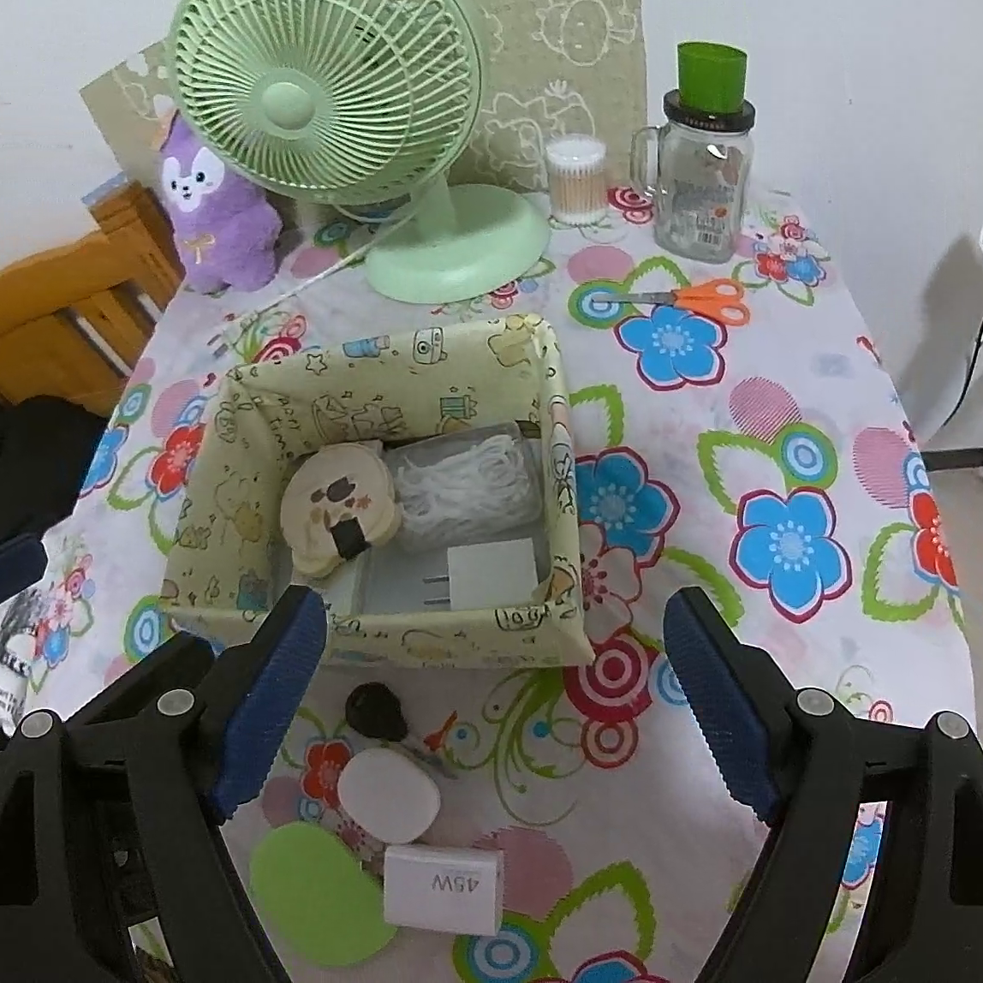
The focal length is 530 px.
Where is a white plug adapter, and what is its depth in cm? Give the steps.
Pixel: (494, 573)
Endpoints: (449, 580), (535, 570)
Size in the image = √((535 − 449)² + (580 − 570)²) = 87 px
Actual size ≈ 4.4 cm
Depth = focal length × actual size ÷ size in the image = 530 × 4.4 ÷ 87 = 26.8 cm
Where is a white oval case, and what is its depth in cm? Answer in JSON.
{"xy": [389, 795], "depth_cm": 22.6}
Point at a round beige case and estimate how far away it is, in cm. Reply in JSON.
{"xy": [340, 509], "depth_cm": 28.8}
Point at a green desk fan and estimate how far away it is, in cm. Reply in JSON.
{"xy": [327, 119], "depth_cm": 25.2}
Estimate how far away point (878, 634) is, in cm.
23.4
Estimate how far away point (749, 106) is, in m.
0.301
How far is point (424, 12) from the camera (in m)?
0.201
